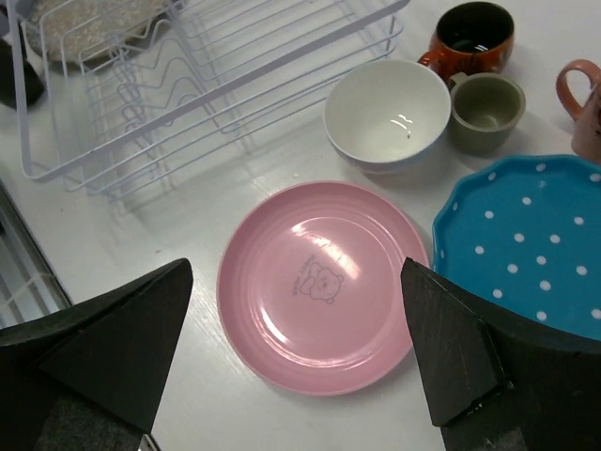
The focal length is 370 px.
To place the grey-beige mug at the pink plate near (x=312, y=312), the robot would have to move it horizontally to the left in the image.
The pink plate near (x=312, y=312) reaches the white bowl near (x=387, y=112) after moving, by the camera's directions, 0.079 meters to the right, 0.201 meters up and 0.037 meters forward.
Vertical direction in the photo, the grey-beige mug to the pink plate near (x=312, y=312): down.
